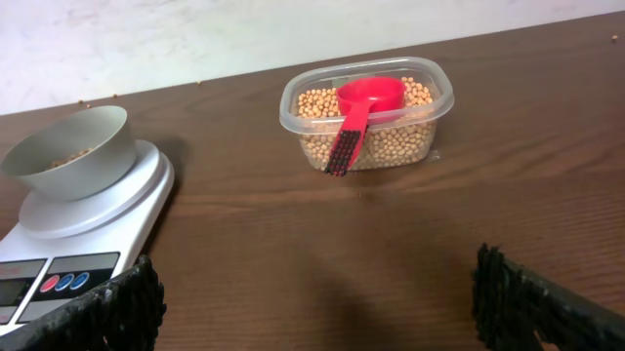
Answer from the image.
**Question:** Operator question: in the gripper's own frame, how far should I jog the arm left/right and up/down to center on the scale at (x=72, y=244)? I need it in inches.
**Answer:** 8.6 in left, then 4.2 in down.

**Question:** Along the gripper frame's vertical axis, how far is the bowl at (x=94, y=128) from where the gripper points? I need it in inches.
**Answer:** 1.2 in down.

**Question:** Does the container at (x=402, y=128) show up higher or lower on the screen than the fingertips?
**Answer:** Higher.

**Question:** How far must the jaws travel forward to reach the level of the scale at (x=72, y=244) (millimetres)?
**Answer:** 161 mm.

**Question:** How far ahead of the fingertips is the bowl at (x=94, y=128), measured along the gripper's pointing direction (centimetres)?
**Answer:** 27.8 cm.

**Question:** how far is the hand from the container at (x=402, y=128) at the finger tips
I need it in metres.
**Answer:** 0.216 m.

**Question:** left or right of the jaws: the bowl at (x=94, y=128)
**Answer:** Left.

